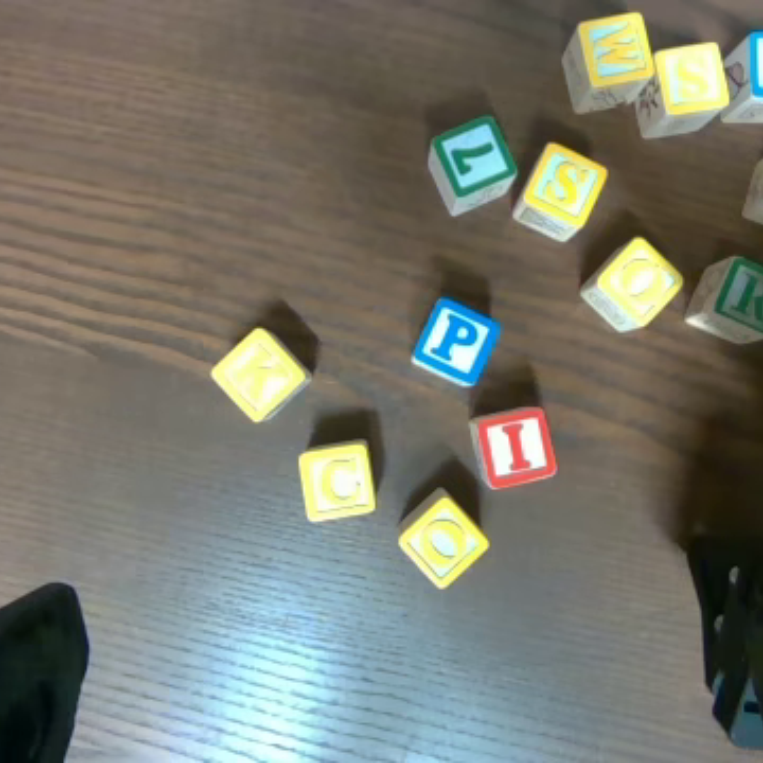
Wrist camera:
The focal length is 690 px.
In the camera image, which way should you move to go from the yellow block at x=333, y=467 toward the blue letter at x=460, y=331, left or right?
Right.
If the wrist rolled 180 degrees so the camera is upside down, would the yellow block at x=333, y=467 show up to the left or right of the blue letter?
Right.
